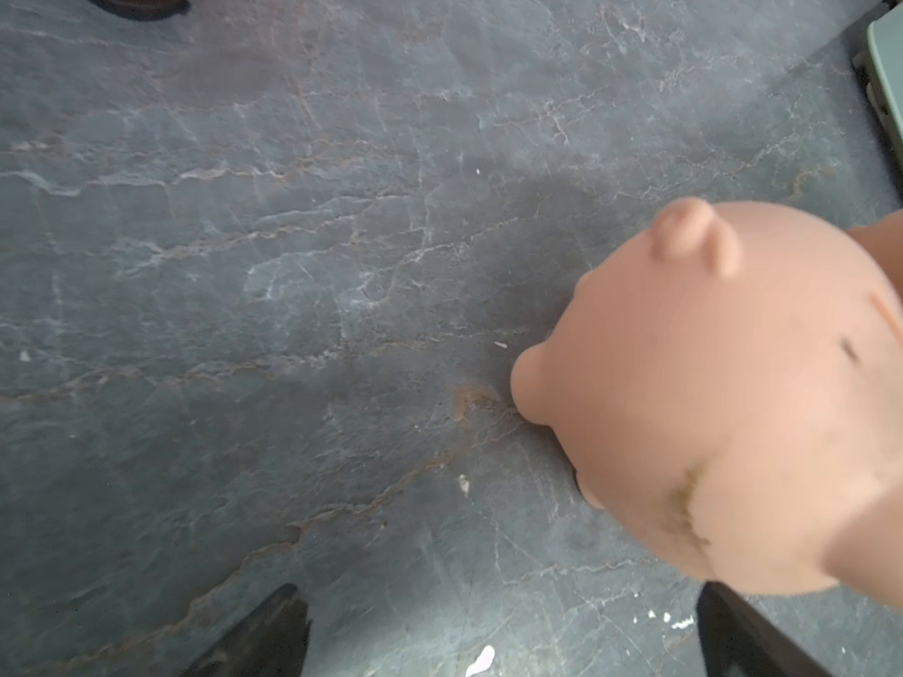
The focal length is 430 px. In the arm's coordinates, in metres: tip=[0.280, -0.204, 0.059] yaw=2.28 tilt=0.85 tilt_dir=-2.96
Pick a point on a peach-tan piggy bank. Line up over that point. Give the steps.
Peach-tan piggy bank: pixel (743, 398)
Where the gripper would land: (419, 550)
Offset right in the image ≈ 0.043 m
Offset up in the image ≈ 0.039 m
Image right, in the arm's axes = (cos(yaw), sin(yaw)) = (cos(2.28), sin(2.28)) = (-0.651, 0.759)
Image up, in the arm's axes = (-sin(yaw), cos(yaw)) = (-0.759, -0.651)
Move = offset right · image right + offset up · image up = 0.043 · (-0.651, 0.759) + 0.039 · (-0.759, -0.651) = (-0.058, 0.007) m
Target = tip + move = (0.280, -0.204) + (-0.058, 0.007) = (0.222, -0.197) m
Length of the move = √((-0.058)² + 0.007²) = 0.058 m
Lined up to begin with (within 0.02 m)? 0.058 ≥ 0.02, so no
